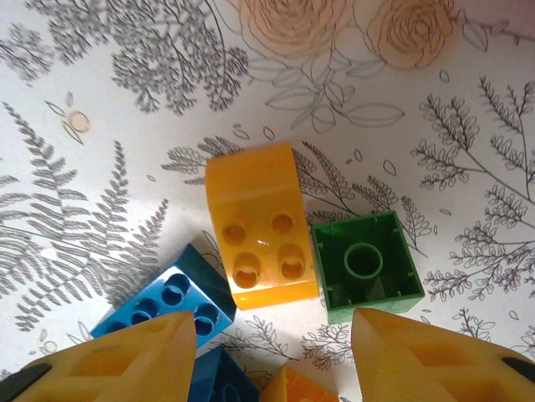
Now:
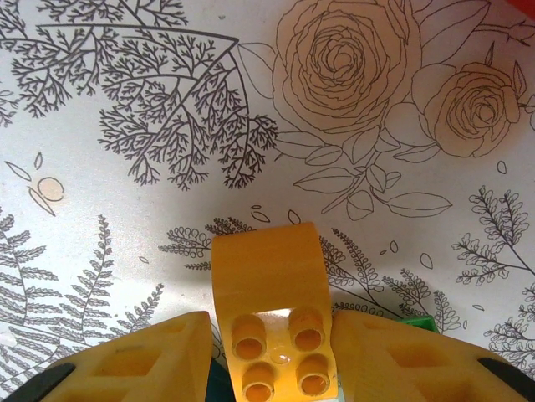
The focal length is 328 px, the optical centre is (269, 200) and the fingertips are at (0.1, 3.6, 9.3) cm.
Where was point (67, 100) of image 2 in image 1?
[88, 49]
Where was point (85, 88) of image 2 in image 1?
[101, 38]
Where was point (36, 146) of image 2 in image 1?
[68, 88]
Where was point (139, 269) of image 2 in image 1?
[147, 186]
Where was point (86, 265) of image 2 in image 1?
[107, 185]
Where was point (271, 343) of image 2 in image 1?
[256, 238]
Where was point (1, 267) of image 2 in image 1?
[45, 190]
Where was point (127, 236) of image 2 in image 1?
[137, 158]
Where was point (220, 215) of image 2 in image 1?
[208, 135]
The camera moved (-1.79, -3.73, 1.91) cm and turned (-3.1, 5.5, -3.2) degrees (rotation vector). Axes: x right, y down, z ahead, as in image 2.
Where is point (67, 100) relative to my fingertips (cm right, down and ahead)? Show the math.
Same point in image 1: (88, 49)
Lens distortion: small
Corrected for the turn = (88, 49) rotated by (3.1, -5.5, 3.2) degrees = (49, 5)
Shift in y = 5 − 100 = -95 px
Pixels from centre = 5 − 200 = -195 px
Depth = (focal length × move down − pixels from centre × move ahead) ÷ shift = (328 × (-3.73) − (-195) × 1.91) ÷ (-95) = (-1223.44 − (-372.45)) ÷ (-95) = -850.99 ÷ (-95) = 9.0 cm
Right of the camera = (x − centre x) × depth ÷ focal length = (67 − 269) × 9.0 ÷ 328 = -5.5 cm
Down from the camera = (y − centre y) × depth ÷ focal length = (100 − 200) × 9.0 ÷ 328 = -2.7 cm
From the fingertips = (right, down, depth) − fingertips = (-5.5, -2.7, 9.0) − (0.1, 3.6, 9.3) = (-5.6, -6.3, -0.3) cm
Between the fingers? no
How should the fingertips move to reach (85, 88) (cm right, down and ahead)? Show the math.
Same point in image 1: (101, 38)
Lens distortion: small
Corrected for the turn = (101, 38) rotated by (3.1, -5.5, 3.2) degrees = (64, -6)
Shift in y = -6 − 88 = -94 px
Pixels from centre = -6 − 200 = -206 px
Depth = (focal length × move down − pixels from centre × move ahead) ÷ shift = (328 × (-3.73) − (-206) × 1.91) ÷ (-94) = (-1223.44 − (-393.46)) ÷ (-94) = -829.98 ÷ (-94) = 8.8 cm
Right of the camera = (x − centre x) × depth ÷ focal length = (85 − 269) × 8.8 ÷ 328 = -4.9 cm
Down from the camera = (y − centre y) × depth ÷ focal length = (88 − 200) × 8.8 ÷ 328 = -3.0 cm
From the fingertips = (right, down, depth) − fingertips = (-4.9, -3.0, 8.8) − (0.1, 3.6, 9.3) = (-5.0, -6.6, -0.5) cm
Between the fingers? no
